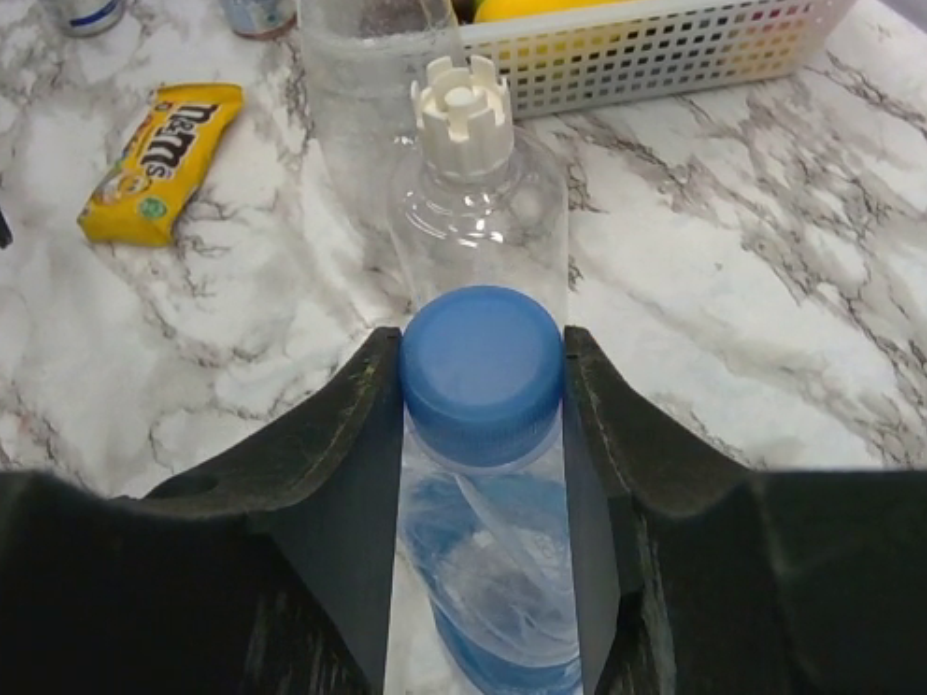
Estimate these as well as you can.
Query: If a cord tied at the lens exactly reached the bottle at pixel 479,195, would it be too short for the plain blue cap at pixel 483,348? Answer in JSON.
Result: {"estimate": "no"}
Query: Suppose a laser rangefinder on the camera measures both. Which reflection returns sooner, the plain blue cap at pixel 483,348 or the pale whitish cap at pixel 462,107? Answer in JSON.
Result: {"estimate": "the plain blue cap"}
